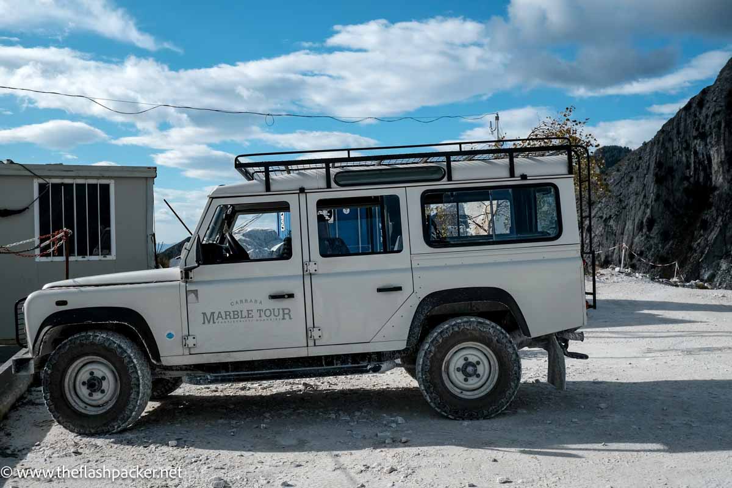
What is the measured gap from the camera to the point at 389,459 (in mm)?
4875

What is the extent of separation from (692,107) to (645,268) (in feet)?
31.6

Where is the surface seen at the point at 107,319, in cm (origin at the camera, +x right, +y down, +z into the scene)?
(-237, 69, 577)

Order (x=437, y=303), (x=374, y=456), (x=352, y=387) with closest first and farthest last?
(x=374, y=456) → (x=437, y=303) → (x=352, y=387)

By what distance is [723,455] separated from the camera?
4.74 m

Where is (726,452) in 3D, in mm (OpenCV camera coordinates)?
(2738, 1588, 4793)

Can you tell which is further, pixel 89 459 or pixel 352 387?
pixel 352 387

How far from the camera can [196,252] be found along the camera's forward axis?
584 cm

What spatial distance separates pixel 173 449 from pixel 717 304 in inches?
607

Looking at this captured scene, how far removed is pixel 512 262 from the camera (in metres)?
5.98

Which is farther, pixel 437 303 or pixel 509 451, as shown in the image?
pixel 437 303

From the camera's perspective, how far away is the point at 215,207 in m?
5.98

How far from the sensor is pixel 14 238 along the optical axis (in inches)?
454

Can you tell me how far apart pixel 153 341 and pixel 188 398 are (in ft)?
5.77

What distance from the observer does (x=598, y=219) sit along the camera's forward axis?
153ft

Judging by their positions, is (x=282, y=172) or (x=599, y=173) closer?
(x=282, y=172)

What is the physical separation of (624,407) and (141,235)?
901cm

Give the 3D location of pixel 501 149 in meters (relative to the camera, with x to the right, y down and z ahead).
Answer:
(1.31, -0.91, 6.06)

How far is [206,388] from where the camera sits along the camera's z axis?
795cm

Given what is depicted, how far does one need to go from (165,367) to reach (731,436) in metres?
5.00

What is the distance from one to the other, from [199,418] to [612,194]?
144 feet

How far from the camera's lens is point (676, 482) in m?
4.25

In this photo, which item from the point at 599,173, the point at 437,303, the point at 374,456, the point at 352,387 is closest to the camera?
the point at 374,456
